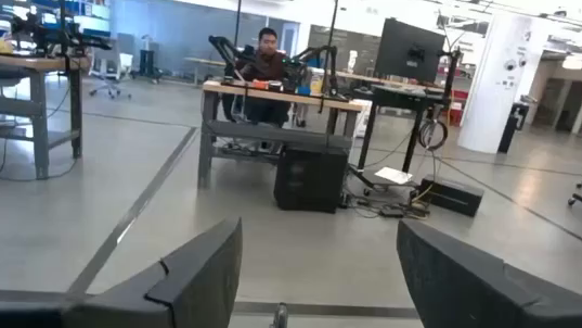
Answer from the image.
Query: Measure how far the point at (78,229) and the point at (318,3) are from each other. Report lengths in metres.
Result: Around 3.172 metres, point to point.
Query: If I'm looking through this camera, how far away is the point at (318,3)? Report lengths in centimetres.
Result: Depth: 360.6 centimetres.
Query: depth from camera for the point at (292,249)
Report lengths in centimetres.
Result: It's about 138.8 centimetres away.
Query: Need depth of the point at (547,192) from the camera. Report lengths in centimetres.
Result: 250.0 centimetres, roughly.
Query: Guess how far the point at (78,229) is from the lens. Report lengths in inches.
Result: Approximately 50.4 inches.
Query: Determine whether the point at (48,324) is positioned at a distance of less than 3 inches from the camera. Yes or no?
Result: Yes.
